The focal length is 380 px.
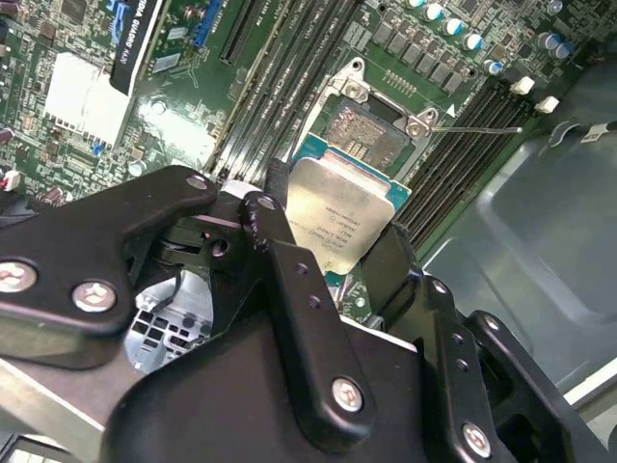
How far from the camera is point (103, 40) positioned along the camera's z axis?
0.22m

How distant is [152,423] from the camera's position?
5.1cm

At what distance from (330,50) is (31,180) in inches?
8.80

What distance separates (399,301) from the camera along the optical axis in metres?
0.12

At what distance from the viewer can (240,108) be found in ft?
0.79

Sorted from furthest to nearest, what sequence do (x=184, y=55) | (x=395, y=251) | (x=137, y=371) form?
(x=184, y=55) → (x=395, y=251) → (x=137, y=371)

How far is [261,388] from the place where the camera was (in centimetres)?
6.4

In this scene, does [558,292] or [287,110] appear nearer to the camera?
[558,292]

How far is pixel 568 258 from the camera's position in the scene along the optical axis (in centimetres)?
18.5

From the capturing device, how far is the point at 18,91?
9.30 inches

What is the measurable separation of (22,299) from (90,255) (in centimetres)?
1.4

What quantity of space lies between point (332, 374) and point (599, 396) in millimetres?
140

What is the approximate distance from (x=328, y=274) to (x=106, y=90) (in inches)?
7.05

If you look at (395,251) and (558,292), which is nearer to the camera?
(395,251)

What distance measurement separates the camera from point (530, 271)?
201 millimetres

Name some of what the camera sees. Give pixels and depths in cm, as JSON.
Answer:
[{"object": "cpu", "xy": [344, 206], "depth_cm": 14.2}, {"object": "socket", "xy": [368, 138], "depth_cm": 24.7}]

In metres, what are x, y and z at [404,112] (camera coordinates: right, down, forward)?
(0.061, -0.073, 0.238)

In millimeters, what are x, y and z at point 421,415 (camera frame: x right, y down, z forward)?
(23, 37, 75)
